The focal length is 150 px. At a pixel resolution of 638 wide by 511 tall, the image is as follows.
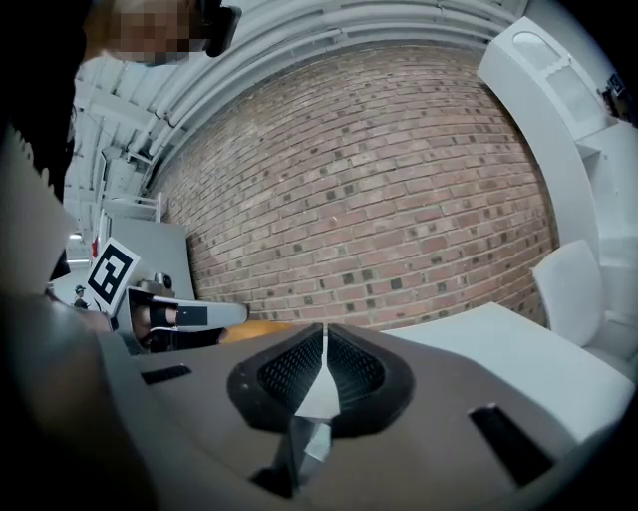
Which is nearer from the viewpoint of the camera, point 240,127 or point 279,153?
point 279,153

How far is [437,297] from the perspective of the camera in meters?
0.485

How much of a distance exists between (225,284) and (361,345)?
93.8cm

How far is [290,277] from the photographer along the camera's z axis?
658 mm

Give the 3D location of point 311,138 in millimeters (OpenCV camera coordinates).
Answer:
(-54, -547, 624)

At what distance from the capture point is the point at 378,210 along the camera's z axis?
550 millimetres

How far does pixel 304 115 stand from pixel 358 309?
99.2 centimetres

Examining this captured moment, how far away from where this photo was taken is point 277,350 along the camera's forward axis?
0.199 ft

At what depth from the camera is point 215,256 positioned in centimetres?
80.4

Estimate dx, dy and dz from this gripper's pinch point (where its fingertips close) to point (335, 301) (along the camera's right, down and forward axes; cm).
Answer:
(6.0, 15.5, 49.5)

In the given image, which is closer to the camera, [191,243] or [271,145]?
[271,145]

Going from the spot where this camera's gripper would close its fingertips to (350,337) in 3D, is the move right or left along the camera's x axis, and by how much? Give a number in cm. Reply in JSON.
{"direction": "right", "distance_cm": 2.2}

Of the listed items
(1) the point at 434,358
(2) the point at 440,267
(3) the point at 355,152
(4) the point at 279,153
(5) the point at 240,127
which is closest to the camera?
(1) the point at 434,358

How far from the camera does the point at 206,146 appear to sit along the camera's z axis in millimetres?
872

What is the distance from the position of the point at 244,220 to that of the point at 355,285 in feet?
2.096

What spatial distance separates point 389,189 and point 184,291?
1.250 metres

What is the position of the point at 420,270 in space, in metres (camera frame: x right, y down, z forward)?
(0.368, 0.073, 0.507)

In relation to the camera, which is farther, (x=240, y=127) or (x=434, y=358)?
(x=240, y=127)

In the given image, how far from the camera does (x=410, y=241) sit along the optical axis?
517 millimetres

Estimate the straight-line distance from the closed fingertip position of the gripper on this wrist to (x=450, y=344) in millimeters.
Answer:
490

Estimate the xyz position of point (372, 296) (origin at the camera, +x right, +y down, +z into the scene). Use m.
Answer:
(0.194, 0.178, 0.559)

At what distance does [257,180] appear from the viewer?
70.9 cm

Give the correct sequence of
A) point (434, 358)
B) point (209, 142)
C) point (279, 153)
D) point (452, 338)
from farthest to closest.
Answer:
point (209, 142)
point (279, 153)
point (452, 338)
point (434, 358)

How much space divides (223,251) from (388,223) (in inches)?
34.08

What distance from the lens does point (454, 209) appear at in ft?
1.519

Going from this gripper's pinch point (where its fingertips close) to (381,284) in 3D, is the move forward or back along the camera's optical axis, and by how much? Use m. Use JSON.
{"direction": "forward", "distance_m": 0.443}

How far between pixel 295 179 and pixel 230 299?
29.54 inches
